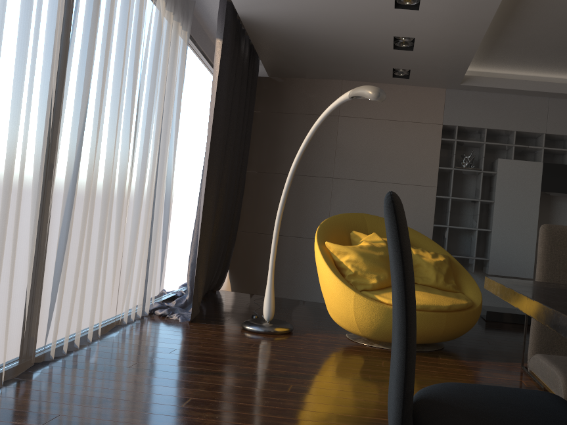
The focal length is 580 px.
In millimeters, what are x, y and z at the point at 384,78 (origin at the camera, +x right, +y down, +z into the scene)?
(1082, -1447, 6146)

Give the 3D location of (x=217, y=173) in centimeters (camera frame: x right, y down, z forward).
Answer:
(-55, -34, 504)

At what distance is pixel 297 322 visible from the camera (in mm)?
5049

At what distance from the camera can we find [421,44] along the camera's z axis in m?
4.89

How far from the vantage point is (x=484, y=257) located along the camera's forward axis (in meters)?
6.33

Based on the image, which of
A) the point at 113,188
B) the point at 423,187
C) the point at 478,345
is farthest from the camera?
the point at 423,187

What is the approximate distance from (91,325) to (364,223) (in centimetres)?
235

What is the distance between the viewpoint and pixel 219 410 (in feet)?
8.75

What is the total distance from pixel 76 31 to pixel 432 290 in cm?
299

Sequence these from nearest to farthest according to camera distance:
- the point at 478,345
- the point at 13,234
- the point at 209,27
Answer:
the point at 13,234 < the point at 478,345 < the point at 209,27

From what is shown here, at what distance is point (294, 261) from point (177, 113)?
7.42ft

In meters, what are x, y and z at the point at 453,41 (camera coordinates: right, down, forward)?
(1.42, -1.43, 4.69)

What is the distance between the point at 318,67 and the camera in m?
6.05

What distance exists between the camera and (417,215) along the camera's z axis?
6.24 metres

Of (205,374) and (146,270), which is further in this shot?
(146,270)

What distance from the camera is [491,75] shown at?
6.05 metres

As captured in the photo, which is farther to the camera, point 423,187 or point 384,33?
point 423,187

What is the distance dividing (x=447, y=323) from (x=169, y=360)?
77.2 inches

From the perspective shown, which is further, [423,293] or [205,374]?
[423,293]

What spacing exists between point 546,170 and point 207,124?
3795 mm

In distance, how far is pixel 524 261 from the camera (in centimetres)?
602

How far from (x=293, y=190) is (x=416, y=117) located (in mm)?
1607

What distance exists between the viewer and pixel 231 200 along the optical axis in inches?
236
